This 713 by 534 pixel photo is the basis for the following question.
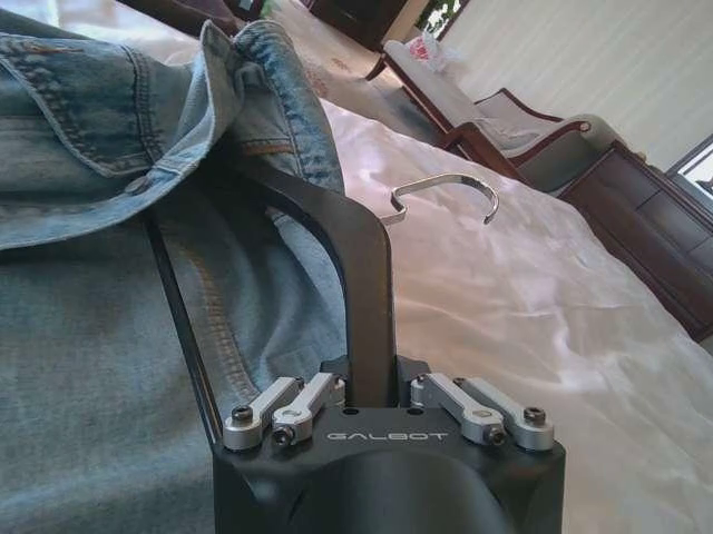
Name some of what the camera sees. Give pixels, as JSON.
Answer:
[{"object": "black clothes hanger", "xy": [362, 267]}]

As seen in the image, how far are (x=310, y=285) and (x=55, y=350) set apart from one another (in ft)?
0.542

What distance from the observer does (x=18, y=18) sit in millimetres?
263

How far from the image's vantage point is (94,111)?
0.885ft

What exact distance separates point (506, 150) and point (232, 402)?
9.809 feet

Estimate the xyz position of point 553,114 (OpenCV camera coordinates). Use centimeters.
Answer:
(156.1, -120.8, 334.3)

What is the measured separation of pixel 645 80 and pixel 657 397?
120.86 inches

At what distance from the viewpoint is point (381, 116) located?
3262 mm

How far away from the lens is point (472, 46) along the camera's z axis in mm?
3842

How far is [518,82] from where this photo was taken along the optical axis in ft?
11.631

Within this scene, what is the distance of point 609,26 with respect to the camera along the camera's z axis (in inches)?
121.45

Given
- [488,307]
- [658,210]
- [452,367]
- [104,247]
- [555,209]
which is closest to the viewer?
[104,247]

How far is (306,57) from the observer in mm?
3232

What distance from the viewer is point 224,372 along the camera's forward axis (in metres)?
0.269

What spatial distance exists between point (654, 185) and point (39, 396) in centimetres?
299.7

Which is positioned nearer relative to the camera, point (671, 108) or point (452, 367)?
point (452, 367)

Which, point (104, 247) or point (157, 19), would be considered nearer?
point (104, 247)

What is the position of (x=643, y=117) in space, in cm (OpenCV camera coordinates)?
(198.1, -103.7, 292.5)
